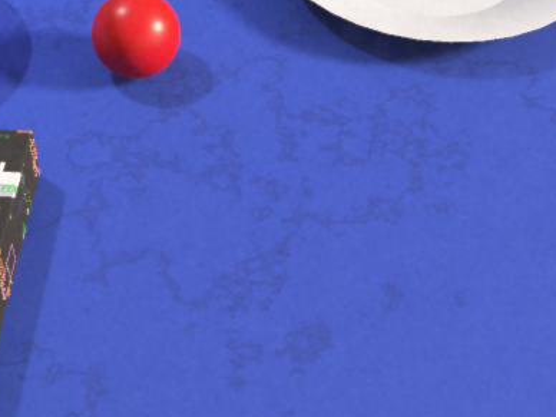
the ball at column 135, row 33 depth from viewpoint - 46.5 cm
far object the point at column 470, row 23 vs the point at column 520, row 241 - the point at column 470, row 23
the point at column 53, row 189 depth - 44.8 cm
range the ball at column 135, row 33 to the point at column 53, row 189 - 7.6 cm
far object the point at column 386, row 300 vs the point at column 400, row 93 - the point at column 400, row 93
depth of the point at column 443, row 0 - 53.3 cm
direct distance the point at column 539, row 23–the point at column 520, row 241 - 11.6 cm
